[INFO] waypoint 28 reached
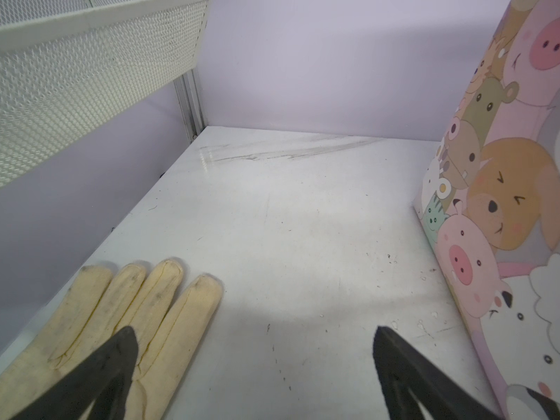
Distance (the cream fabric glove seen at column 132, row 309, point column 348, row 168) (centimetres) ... 29.3
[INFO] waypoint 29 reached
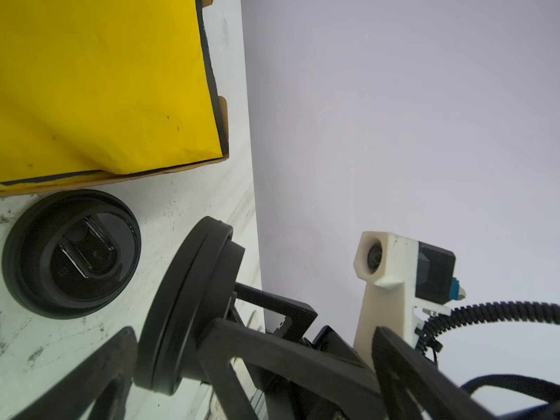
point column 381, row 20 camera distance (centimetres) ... 37.2
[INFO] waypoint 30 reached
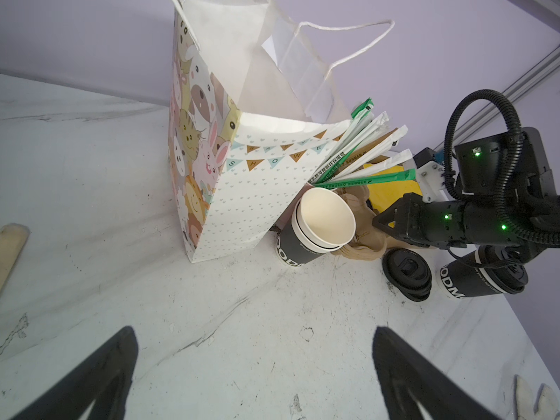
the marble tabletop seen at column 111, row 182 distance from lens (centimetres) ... 36.6
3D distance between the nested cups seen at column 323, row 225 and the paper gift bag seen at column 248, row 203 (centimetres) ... 17.1
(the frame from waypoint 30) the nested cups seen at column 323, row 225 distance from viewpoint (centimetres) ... 39.6
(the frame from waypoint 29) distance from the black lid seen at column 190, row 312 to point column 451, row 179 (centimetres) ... 43.5
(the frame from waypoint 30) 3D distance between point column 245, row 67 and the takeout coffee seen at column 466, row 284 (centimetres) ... 55.8
